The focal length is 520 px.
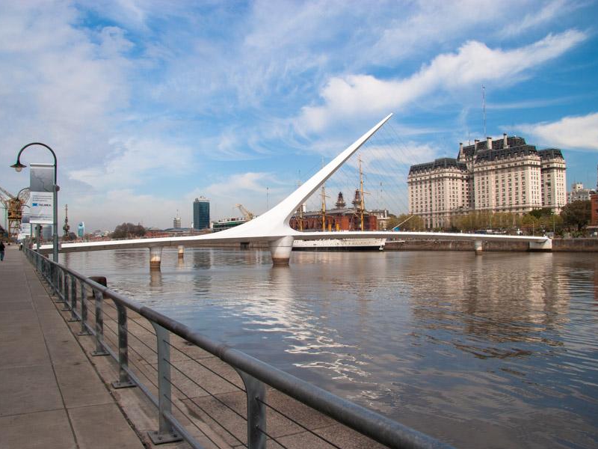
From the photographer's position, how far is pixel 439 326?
12375 mm

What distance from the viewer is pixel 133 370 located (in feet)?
18.4

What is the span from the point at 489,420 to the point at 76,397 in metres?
4.38

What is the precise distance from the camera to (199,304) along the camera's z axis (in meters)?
17.1

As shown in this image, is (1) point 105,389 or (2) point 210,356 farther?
(2) point 210,356

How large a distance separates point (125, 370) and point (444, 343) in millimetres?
7502

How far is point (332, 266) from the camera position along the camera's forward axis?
142 ft

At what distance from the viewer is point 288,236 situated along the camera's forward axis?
45.0m

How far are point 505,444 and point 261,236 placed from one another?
3896cm

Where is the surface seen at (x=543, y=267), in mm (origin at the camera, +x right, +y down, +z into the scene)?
(16929, 2980, 36727)

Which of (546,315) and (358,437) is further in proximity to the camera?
(546,315)

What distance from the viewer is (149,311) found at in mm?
3323

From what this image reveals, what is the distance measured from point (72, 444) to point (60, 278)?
353 inches

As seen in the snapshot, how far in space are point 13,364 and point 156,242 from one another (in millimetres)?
36005

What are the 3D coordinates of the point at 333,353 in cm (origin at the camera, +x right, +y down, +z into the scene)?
(60, 225, 916)

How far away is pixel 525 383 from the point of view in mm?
7532

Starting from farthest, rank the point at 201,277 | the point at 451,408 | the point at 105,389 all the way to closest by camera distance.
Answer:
the point at 201,277, the point at 451,408, the point at 105,389

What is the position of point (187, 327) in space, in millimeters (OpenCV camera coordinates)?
(-611, 562, 2846)

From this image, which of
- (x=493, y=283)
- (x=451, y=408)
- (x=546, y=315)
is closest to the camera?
(x=451, y=408)

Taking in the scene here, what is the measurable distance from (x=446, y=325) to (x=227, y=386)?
26.6 feet

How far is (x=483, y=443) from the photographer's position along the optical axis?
5267 mm

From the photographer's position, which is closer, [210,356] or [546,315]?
[210,356]

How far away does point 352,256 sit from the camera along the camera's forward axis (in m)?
67.3
